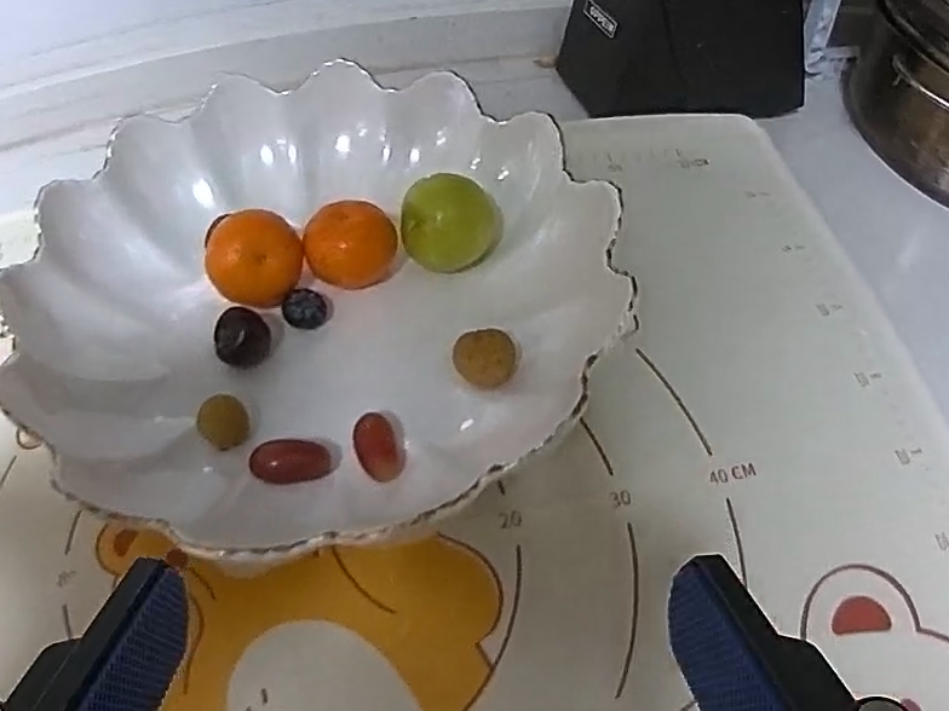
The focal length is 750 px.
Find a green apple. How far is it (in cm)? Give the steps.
Position in the image: (453, 226)
Endpoints: (401, 222), (501, 222)
Size in the image = 501 - 401 = 100 px
Physical size ≈ 4.9 cm
Distance = focal length × physical size / size in the image = 750 × 4.9 / 100 = 36.8 cm
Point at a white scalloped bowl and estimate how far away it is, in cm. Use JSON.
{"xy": [110, 374], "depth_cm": 33.2}
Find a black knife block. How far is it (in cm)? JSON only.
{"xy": [702, 18], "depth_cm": 40.5}
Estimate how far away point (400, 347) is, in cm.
35.0
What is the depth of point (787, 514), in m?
0.302
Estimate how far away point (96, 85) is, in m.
0.464
